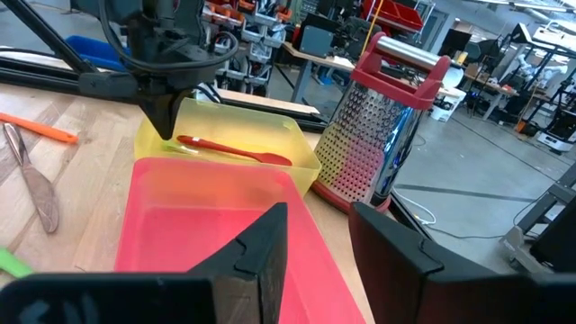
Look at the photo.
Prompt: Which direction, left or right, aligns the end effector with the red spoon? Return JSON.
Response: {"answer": "left"}

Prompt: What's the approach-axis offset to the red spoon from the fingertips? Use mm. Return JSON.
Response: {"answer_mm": 375}

